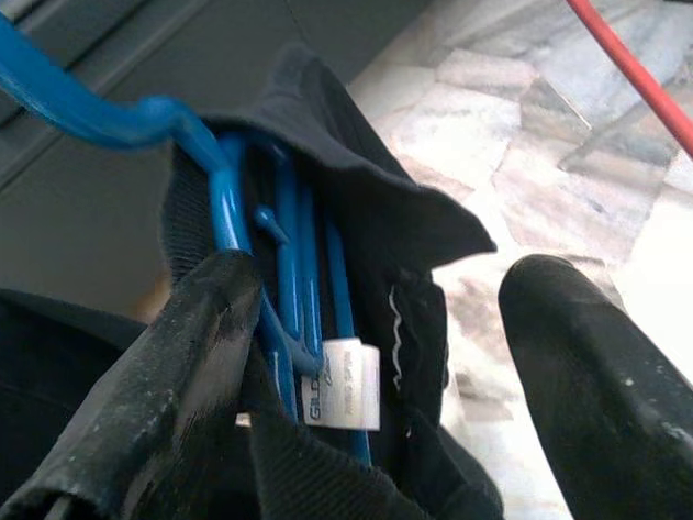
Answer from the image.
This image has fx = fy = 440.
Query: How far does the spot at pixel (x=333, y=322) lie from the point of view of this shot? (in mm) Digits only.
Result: 155
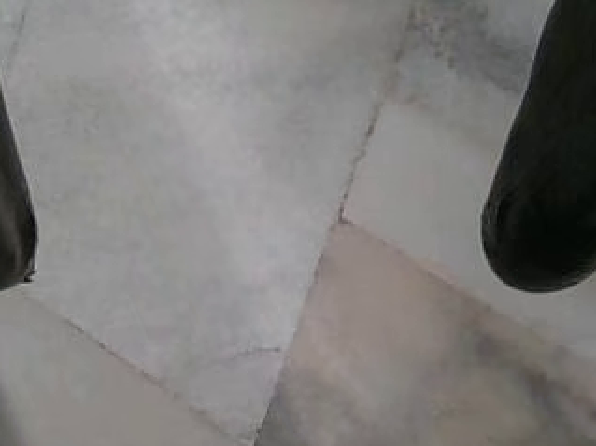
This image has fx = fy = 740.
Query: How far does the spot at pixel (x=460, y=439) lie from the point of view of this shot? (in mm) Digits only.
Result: 678
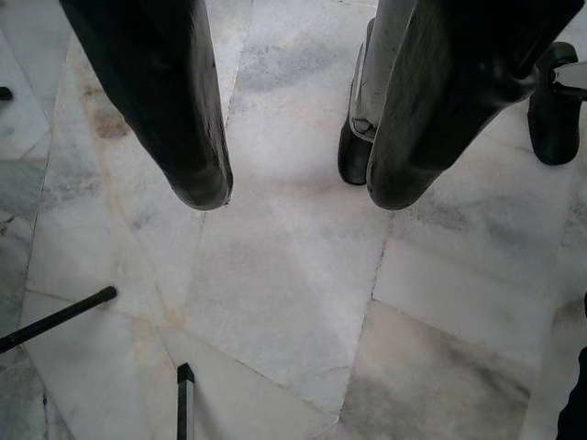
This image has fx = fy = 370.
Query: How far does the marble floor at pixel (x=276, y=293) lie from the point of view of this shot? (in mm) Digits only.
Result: 635
